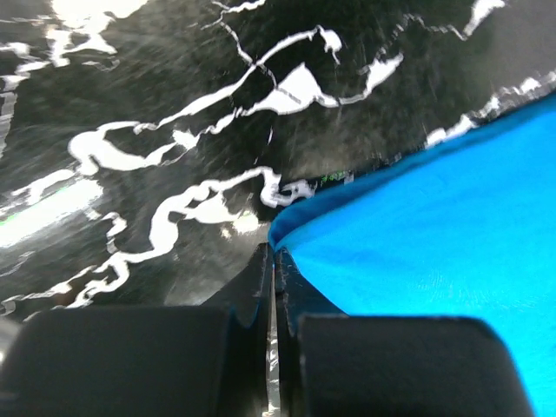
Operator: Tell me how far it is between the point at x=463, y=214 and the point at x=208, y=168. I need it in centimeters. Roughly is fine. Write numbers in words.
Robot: twelve centimetres
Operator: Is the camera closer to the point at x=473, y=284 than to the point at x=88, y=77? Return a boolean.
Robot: false
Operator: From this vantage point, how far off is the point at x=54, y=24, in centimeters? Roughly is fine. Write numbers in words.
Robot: ten centimetres
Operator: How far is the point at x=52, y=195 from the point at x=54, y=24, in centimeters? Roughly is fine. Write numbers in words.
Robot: seven centimetres
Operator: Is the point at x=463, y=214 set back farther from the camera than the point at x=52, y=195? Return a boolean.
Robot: true
